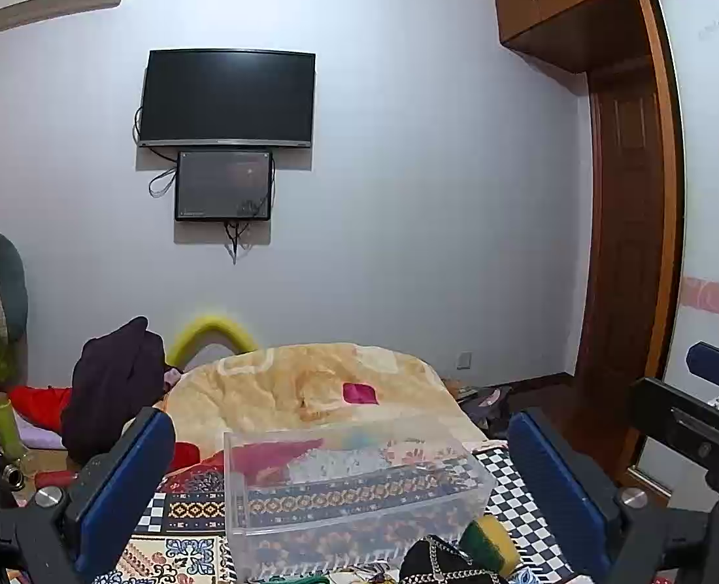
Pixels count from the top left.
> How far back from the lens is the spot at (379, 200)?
About 1.82 m
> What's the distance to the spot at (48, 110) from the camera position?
About 1.25 m
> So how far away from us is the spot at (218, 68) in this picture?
About 1.42 m
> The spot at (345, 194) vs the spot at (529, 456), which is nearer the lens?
The spot at (529, 456)
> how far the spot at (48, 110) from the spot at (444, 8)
About 2.06 m
